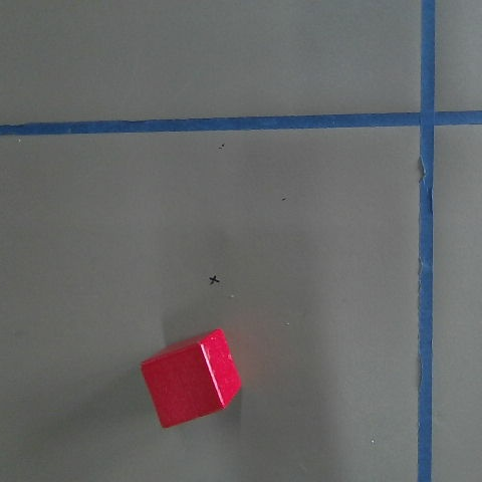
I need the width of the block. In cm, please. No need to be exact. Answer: 6
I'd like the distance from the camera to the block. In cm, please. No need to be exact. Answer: 32
